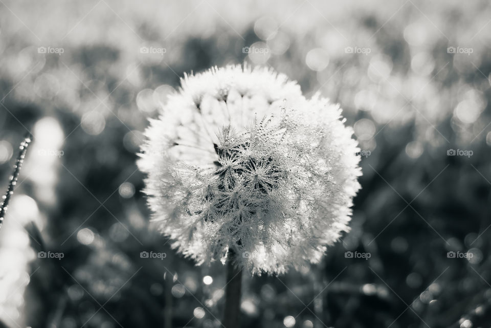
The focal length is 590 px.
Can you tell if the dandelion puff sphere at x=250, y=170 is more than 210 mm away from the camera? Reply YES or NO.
NO

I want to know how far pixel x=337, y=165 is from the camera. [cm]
~11.6 cm

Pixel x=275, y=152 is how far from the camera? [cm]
~11.2 cm

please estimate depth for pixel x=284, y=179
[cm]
~11.3 cm

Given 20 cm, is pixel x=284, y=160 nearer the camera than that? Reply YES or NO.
YES

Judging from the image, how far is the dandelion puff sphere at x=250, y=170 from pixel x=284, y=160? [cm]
~0.7 cm

